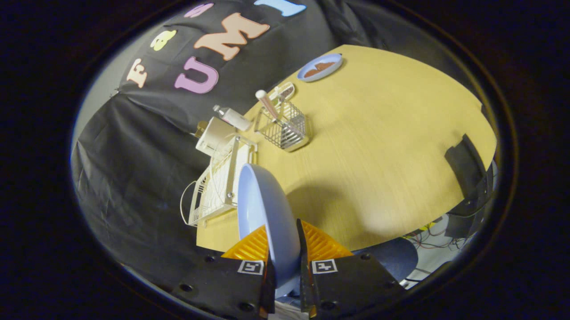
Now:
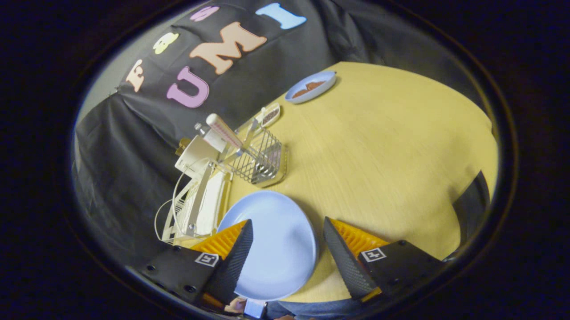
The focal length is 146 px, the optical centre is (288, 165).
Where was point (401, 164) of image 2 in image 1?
[401, 126]
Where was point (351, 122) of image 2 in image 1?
[361, 96]
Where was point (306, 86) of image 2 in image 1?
[315, 66]
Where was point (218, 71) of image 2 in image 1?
[226, 57]
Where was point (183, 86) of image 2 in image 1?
[191, 75]
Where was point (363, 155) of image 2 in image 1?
[373, 121]
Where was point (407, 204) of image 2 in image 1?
[409, 154]
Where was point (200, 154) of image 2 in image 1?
[221, 134]
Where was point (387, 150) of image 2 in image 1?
[391, 116]
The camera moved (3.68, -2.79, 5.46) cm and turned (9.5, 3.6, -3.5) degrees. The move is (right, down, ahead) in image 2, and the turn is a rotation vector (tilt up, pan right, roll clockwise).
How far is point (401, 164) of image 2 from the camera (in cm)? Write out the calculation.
Same point in image 1: (401, 126)
Lens distortion: too large to triangulate
Depth by eye ≈ 13.8 cm
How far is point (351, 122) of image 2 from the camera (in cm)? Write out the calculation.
Same point in image 1: (361, 96)
Lens distortion: too large to triangulate
Depth by eye ≈ 23.9 cm
